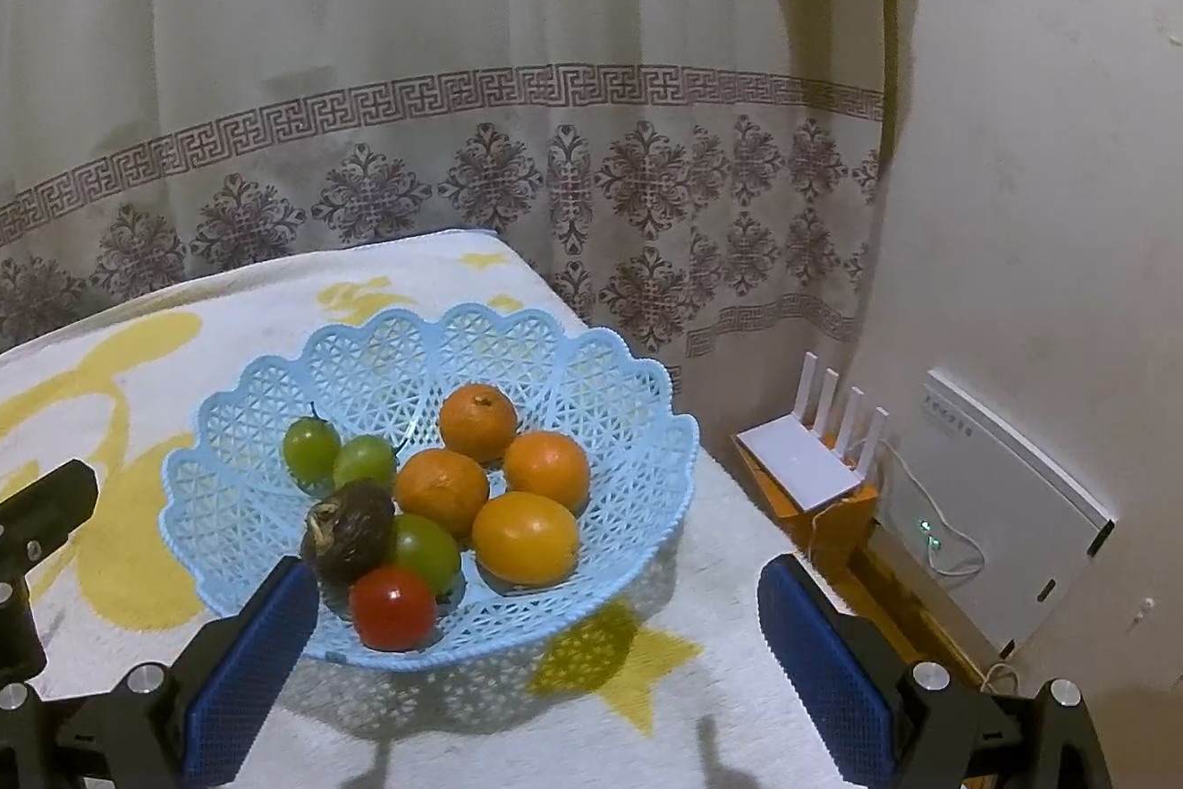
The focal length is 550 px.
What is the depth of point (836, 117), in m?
0.701
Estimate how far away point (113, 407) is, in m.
0.347
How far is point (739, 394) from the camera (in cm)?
97.7
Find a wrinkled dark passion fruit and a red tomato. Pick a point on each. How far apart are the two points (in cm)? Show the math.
Wrinkled dark passion fruit: at (348, 530), depth ≈ 17.2 cm
Red tomato: at (394, 607), depth ≈ 16.0 cm
Gap across the image ≈ 2.8 cm
Depth gap = 17.2 − 16.0 = 1.2 cm
Distance = √(gap across the image² + depth gap²) = √(2.8² + 1.2²) = 3.0 cm
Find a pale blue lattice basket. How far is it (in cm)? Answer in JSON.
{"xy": [629, 395], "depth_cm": 25.1}
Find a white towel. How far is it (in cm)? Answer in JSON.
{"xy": [451, 762], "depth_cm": 15.1}
